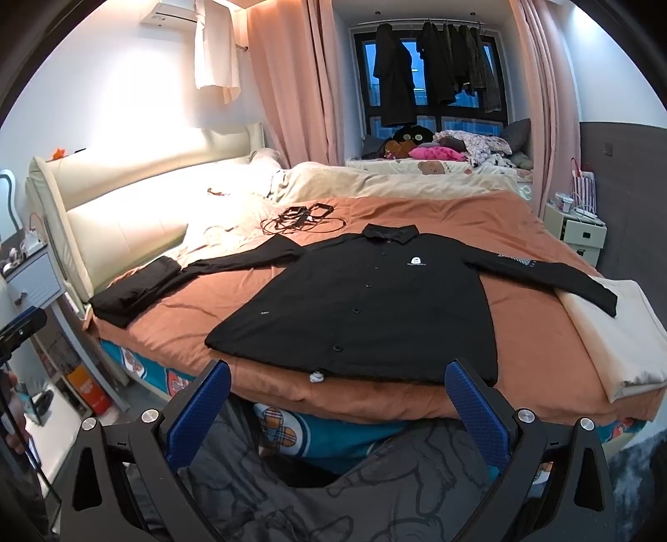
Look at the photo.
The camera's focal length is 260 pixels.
Prompt: Need depth of the orange bedspread at pixel column 538, row 363 from the camera. Measure in mm. Reply in plain English.
Response: 308 millimeters.

Prompt: Need depth of the spot at pixel column 534, row 200 from the camera. Measure in mm. Reply in plain English.
Response: 1372 millimeters.

Prompt: Need depth of the folded black garment at pixel column 129, row 296 from the camera. Measure in mm. Reply in plain English.
Response: 519 millimeters.

Prompt: Need depth of the large black button-up shirt at pixel column 375, row 304 from the camera. Measure in mm. Reply in plain English.
Response: 484 millimeters.

Prompt: Need depth of the spot at pixel column 445, row 189 from the camera. Measure in mm. Reply in plain English.
Response: 1128 millimeters.

Prompt: Need depth of the spot at pixel column 261, row 127 from the camera. Measure in mm. Reply in plain English.
Response: 1751 millimeters.

Prompt: Am I right that the spot at pixel column 269, row 364 is closer to the camera than the spot at pixel column 490, row 110, or not?
Response: Yep

